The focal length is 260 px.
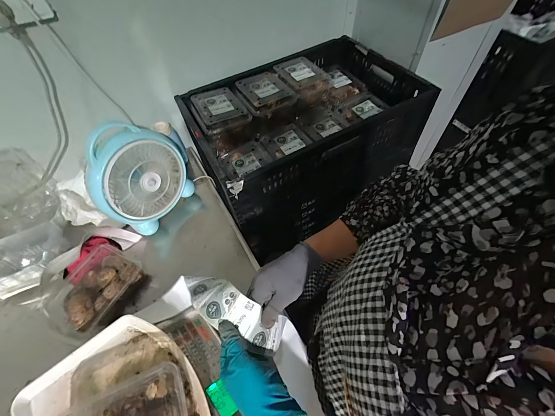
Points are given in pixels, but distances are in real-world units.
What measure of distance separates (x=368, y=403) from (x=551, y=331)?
5.96 inches

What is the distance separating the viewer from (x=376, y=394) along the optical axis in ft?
0.713

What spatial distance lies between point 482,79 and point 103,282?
4.037ft

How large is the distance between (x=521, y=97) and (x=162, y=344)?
542mm

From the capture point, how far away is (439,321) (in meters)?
0.196

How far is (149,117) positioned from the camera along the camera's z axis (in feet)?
2.420

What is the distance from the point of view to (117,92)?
66.7cm

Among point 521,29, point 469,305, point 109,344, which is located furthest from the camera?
point 521,29

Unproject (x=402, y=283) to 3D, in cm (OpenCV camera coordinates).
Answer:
(10.3, 6.3, 21.7)

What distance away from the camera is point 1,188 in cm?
66.2

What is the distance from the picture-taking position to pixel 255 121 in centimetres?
70.7

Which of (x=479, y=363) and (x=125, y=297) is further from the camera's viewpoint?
(x=125, y=297)

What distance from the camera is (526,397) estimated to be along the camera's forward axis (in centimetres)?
14.2

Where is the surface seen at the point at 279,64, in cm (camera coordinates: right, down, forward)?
(0.5, -41.5, 76.1)

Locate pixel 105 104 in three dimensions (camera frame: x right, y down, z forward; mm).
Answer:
(-424, -255, 650)

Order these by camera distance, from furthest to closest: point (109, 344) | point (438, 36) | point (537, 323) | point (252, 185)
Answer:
point (438, 36), point (252, 185), point (109, 344), point (537, 323)

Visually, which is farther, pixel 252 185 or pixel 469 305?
pixel 252 185

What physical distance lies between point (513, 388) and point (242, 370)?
25.8 centimetres

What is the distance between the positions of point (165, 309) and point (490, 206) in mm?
535

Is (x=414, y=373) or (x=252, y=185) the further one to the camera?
(x=252, y=185)

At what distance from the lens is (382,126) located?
2.131 ft

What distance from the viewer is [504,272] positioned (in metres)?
0.165

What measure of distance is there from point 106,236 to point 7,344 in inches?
11.10
